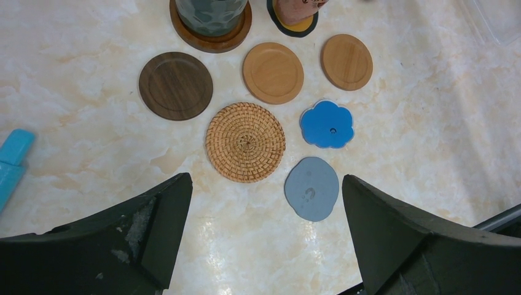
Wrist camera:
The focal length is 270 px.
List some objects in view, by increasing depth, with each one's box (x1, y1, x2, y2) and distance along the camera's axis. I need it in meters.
1. light blue plastic object: [0, 129, 35, 212], 0.270 m
2. green ceramic cup: [176, 0, 248, 37], 0.305 m
3. dark brown wooden coaster: [139, 52, 213, 120], 0.337 m
4. woven rattan coaster: [206, 103, 286, 183], 0.354 m
5. brown wooden saucer: [170, 0, 252, 53], 0.358 m
6. brown wooden saucer: [243, 42, 304, 104], 0.374 m
7. gray coaster: [284, 157, 339, 222], 0.376 m
8. blue flower-shaped coaster: [300, 100, 355, 149], 0.394 m
9. black and yellow coaster: [267, 0, 318, 37], 0.400 m
10. brown wooden saucer: [321, 34, 373, 91], 0.411 m

